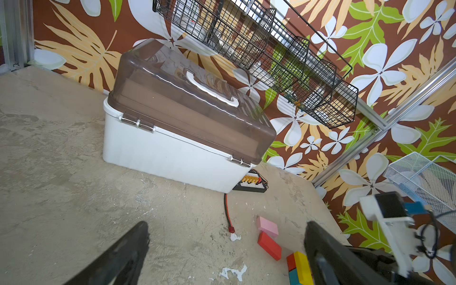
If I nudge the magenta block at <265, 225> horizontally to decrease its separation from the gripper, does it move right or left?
left
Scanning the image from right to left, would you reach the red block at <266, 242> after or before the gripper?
before
